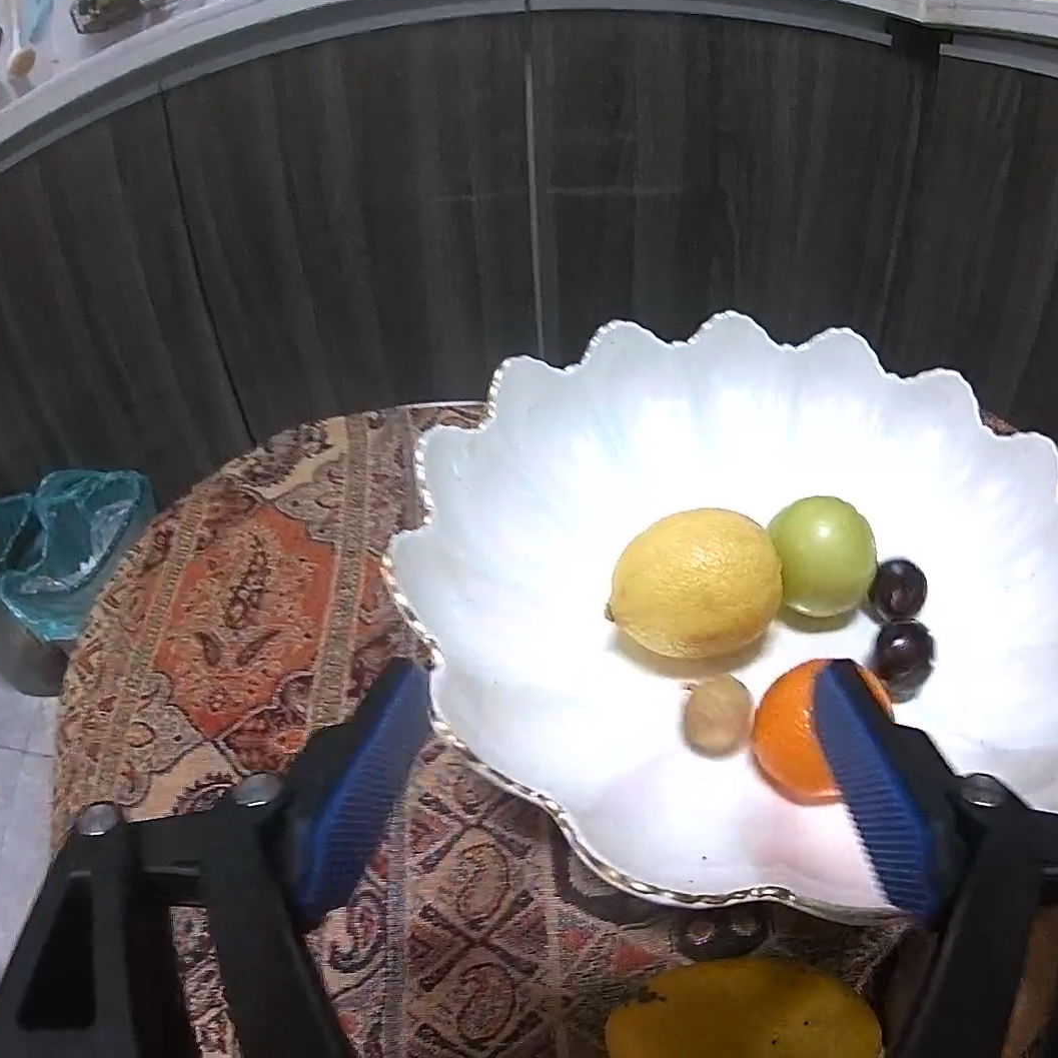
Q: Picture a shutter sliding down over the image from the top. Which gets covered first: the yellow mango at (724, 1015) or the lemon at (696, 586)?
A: the lemon
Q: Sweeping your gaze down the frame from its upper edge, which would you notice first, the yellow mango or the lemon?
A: the lemon
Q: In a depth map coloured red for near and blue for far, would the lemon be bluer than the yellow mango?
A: yes
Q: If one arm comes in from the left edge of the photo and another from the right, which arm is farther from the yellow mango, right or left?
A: left
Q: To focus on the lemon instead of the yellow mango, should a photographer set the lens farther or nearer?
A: farther
